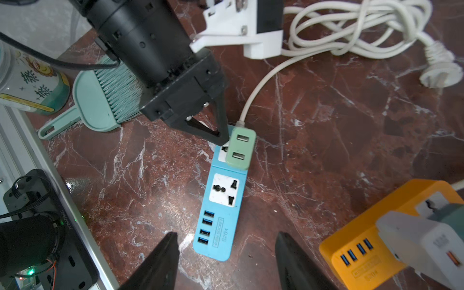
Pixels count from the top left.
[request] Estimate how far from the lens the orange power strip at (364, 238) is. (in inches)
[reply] Estimated at 7.4 inches.
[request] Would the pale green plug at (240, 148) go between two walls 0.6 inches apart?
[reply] No.
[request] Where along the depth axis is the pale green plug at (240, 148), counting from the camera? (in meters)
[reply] Approximately 0.170 meters.
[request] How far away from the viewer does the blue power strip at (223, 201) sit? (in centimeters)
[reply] The blue power strip at (223, 201) sits about 20.9 centimeters away.
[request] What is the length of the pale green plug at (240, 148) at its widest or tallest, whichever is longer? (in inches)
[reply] That's around 1.6 inches.
